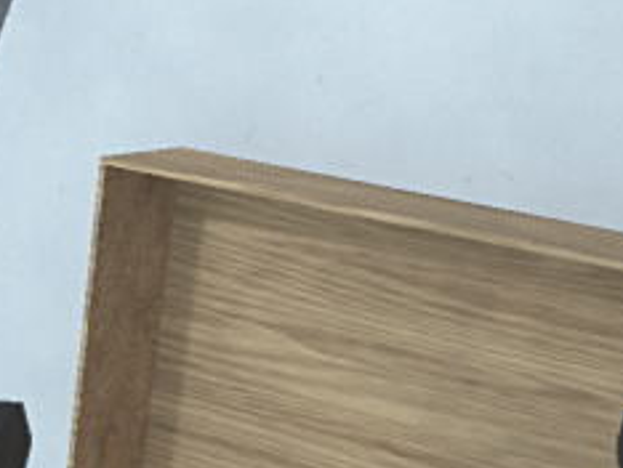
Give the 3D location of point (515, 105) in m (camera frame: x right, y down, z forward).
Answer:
(0.067, -0.043, 0.270)

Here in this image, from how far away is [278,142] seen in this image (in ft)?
0.976

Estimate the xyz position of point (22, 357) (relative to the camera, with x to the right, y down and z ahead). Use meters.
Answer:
(-0.120, 0.051, 0.346)

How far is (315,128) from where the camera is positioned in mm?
292

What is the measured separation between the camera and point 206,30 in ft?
0.981

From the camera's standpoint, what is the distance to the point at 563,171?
0.882 feet

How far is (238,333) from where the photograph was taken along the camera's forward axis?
0.311 meters

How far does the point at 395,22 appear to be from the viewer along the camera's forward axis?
0.278 m

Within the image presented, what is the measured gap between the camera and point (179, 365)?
321 millimetres

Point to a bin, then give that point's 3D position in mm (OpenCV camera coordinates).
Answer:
[445,426], at (47, 67, 292)

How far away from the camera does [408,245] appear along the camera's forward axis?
0.937 feet
